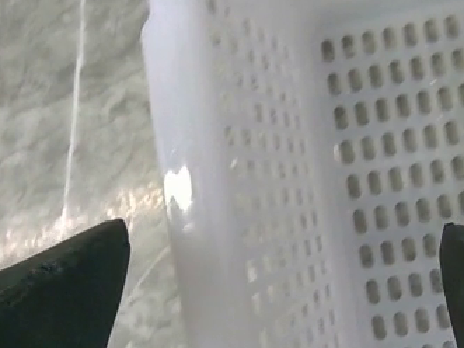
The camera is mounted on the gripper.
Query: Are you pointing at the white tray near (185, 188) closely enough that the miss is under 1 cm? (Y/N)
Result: N
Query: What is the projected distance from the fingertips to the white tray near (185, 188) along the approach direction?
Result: 10 mm
